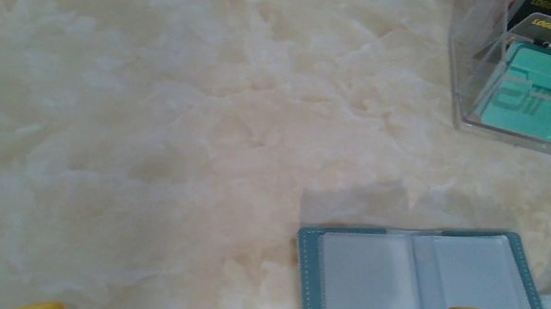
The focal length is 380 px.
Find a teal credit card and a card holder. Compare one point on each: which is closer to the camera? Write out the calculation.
Teal credit card: pixel (522, 105), depth: about 27.0 cm
Card holder: pixel (379, 287), depth: about 21.7 cm
Compare the depths: 21.7 < 27.0
Answer: card holder
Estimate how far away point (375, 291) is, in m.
0.216
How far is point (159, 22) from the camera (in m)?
0.267
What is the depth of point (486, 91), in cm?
27.1
